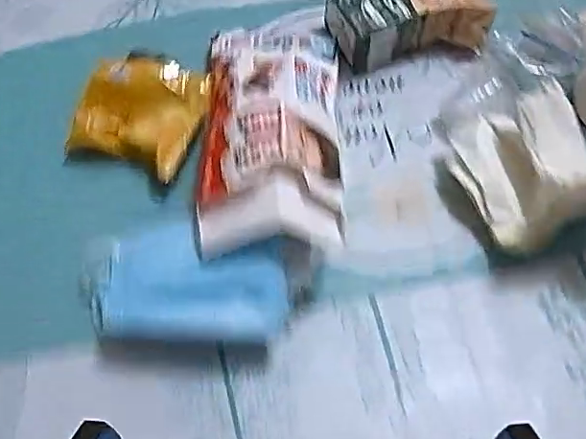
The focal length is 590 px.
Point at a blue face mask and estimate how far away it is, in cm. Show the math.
Position in the image: (152, 289)
Edges: (187, 341), (192, 222)
Size in the image = √((192 - 187)² + (341 - 222)²) = 119 px
True size ≈ 6.0 cm
Depth = focal length · true size / size in the image = 590 · 6.0 / 119 = 29.7 cm
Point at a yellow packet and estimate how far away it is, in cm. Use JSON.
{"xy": [141, 107], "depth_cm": 33.7}
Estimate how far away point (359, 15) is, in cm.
36.2
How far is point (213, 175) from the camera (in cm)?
29.0
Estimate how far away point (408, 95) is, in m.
0.381
